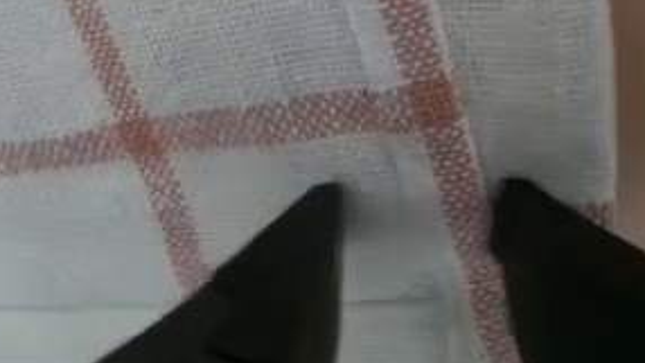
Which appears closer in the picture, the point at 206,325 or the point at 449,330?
the point at 206,325

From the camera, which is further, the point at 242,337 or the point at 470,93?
the point at 470,93

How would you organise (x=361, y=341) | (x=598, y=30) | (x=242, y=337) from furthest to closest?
(x=361, y=341) → (x=598, y=30) → (x=242, y=337)

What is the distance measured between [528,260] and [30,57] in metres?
0.08

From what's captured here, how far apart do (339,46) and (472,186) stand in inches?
1.11

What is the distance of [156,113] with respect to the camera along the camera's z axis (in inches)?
4.47

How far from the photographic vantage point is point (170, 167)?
0.12 metres

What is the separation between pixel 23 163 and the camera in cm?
12.4

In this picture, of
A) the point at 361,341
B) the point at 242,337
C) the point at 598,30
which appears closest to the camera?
the point at 242,337

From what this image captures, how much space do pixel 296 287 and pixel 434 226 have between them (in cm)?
4.3

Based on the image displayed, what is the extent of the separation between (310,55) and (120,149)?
0.120 feet

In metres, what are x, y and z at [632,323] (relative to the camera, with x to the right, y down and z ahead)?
(0.028, 0.013, 0.066)

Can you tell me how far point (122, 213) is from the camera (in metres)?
0.12

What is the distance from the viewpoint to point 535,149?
102mm

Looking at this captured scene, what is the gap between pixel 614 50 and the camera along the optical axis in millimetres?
94

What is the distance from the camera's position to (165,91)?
4.38 inches

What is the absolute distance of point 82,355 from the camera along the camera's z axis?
0.14 metres

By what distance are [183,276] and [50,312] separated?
0.03 meters

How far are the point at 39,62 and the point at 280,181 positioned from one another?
42 mm

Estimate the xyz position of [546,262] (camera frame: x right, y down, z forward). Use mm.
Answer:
(26, 9, 84)

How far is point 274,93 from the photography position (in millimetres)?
107

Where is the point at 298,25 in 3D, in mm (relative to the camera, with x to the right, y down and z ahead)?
(-3, -22, 101)

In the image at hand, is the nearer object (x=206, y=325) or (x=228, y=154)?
(x=206, y=325)
